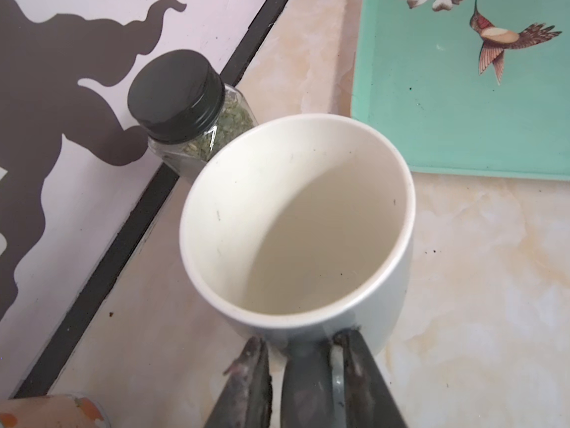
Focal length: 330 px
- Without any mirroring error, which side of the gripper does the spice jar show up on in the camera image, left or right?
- Left.
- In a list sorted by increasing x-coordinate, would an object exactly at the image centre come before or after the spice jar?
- After.
